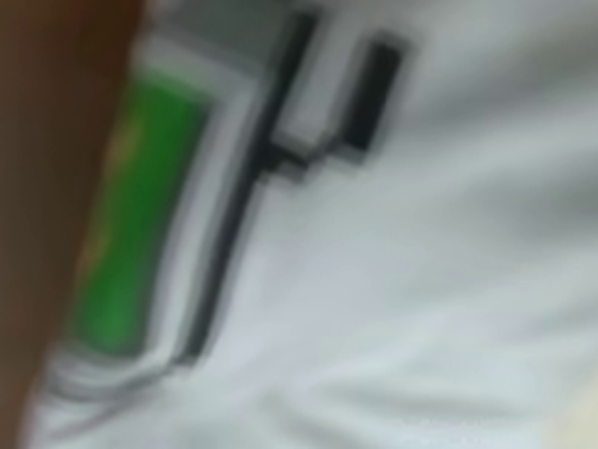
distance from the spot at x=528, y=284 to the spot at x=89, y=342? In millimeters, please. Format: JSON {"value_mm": 106}
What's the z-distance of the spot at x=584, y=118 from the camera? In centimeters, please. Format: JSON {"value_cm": 17.3}
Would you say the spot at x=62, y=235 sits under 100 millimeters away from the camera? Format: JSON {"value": false}
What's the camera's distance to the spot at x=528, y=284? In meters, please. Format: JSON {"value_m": 0.184}
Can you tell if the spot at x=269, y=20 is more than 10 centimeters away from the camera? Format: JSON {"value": true}
